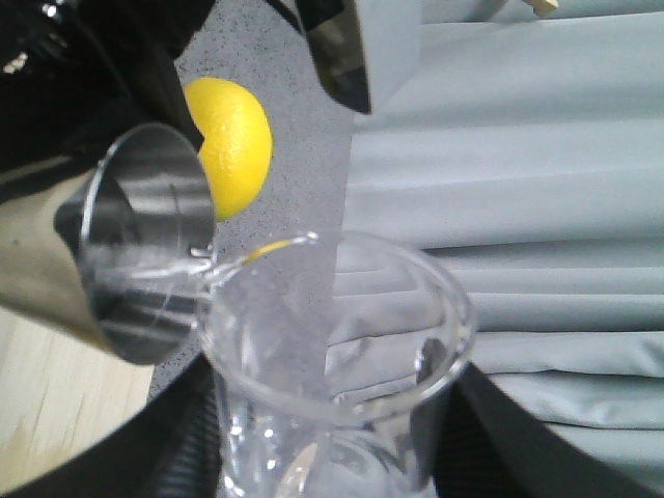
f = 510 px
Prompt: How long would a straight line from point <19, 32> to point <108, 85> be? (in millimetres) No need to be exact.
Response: Roughly 22 millimetres.

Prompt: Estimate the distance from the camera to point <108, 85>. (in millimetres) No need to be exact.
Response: Roughly 134 millimetres.

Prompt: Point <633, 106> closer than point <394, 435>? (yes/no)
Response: No.

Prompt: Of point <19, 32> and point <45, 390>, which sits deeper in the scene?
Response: Point <45, 390>.

